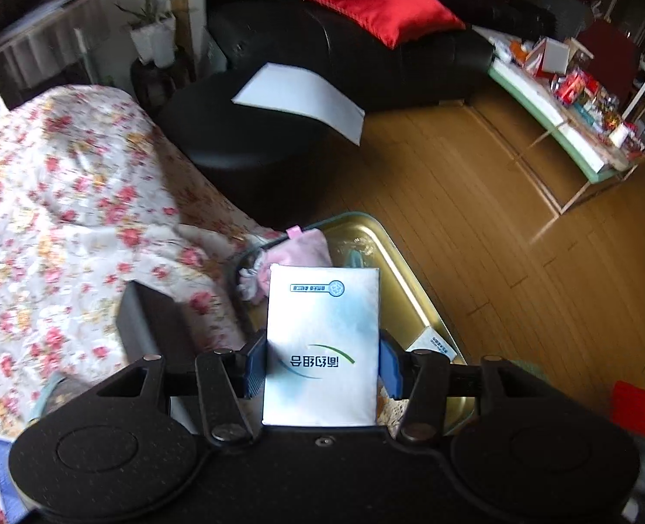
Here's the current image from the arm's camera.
Query: If I'm looking through this camera, how far away is point (559, 212)?
Result: 0.936 m.
Query: how far away is point (283, 43) from the camera in this shot
Result: 0.649 m.
Query: camera to point (140, 44) distance pls
Result: 0.618 m.
Query: Is point (287, 182) at less than 0.8 m from the camera? Yes or no?
Result: Yes.
Query: Please compute the straight-line distance between point (287, 182) and point (559, 212).
Result: 0.995 m.
Query: Camera-to-point (301, 34) range?
Result: 0.662 m.
